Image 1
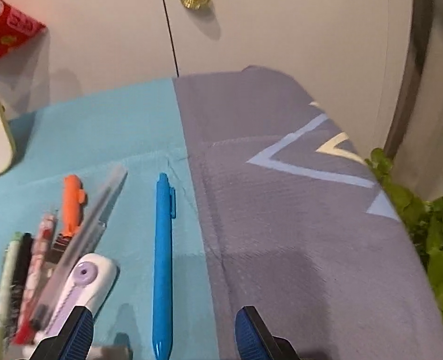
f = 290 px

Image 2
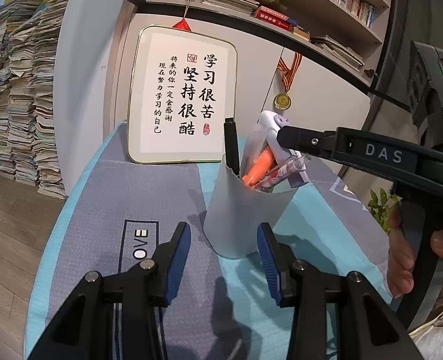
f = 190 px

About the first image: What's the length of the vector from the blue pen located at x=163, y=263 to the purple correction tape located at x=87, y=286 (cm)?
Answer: 4.7 cm
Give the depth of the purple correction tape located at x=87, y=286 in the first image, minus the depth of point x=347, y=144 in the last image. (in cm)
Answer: 6.0 cm
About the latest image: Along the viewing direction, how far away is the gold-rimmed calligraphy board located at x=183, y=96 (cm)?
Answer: 29.6 cm
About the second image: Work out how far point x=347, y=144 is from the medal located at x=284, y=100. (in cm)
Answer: 62.5 cm
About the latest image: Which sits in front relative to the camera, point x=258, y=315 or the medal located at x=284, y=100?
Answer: Point x=258, y=315
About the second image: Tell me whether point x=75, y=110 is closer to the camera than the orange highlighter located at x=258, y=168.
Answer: No
